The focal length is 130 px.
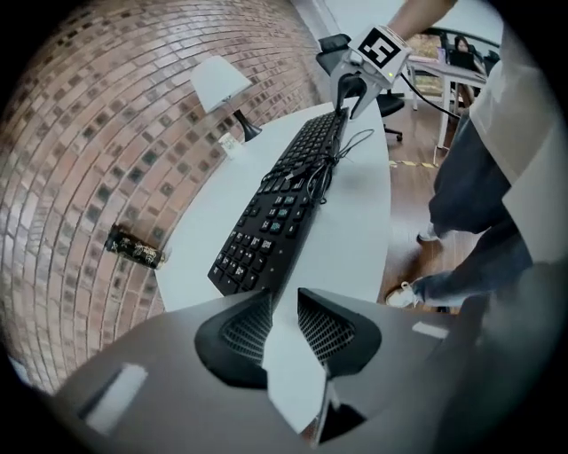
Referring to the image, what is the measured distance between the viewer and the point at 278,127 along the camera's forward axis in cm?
45.3

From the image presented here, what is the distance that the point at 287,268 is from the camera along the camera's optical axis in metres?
0.131

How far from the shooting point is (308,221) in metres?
0.152

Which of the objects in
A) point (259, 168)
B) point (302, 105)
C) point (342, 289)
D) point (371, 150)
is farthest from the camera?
point (302, 105)

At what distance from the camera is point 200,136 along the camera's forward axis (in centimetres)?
44.5

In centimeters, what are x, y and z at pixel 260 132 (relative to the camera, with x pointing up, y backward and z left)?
(41.0, -52.0, 10.0)

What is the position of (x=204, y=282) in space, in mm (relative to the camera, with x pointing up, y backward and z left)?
(-102, -208, 139)

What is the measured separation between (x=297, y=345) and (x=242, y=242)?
13.5 cm

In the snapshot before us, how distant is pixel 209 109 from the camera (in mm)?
368

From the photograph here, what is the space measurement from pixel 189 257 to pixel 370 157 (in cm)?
41.4

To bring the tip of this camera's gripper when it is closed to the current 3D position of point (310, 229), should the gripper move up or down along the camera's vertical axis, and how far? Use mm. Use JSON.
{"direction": "up", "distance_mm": 48}

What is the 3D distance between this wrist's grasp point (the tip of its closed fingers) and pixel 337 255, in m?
0.059

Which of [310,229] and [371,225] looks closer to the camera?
[371,225]

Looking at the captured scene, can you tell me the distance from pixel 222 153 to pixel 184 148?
0.568 ft

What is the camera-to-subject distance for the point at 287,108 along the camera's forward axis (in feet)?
2.769

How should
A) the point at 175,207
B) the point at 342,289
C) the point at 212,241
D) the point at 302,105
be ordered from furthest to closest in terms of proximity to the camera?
the point at 302,105, the point at 175,207, the point at 212,241, the point at 342,289

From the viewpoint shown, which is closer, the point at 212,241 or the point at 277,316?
the point at 277,316

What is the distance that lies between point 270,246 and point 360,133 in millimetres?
279

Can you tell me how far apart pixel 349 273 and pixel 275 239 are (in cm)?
8.6

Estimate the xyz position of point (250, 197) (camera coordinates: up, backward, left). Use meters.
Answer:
(0.057, -0.269, 0.067)

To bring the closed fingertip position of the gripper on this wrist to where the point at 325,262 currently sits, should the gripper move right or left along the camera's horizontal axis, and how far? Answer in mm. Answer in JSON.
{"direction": "right", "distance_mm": 37}

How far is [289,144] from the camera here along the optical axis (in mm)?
274

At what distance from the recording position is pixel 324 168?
6.68 inches

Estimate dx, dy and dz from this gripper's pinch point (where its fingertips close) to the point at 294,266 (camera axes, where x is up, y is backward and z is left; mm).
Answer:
(5, -41, -5)

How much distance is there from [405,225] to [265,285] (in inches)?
41.61

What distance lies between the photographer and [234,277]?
151 mm

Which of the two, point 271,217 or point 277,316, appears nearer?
point 277,316
